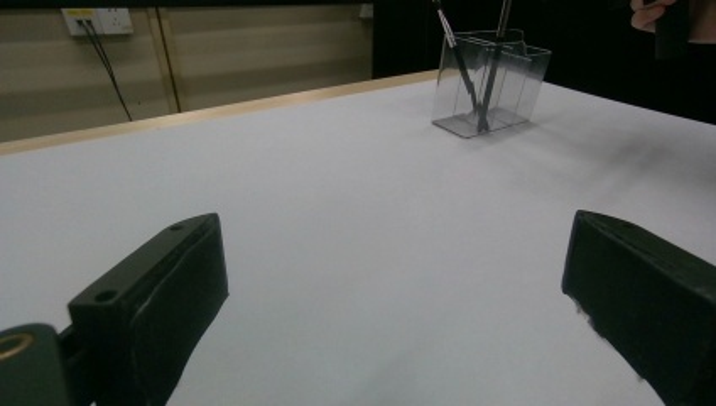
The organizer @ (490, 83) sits 38.4 centimetres from the camera.
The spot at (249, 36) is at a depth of 146.2 centimetres.
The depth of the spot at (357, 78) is 191.4 centimetres.
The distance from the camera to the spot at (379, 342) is 18.8 centimetres.
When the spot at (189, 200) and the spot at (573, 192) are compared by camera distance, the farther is the spot at (573, 192).
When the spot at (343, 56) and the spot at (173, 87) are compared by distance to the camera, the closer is the spot at (173, 87).
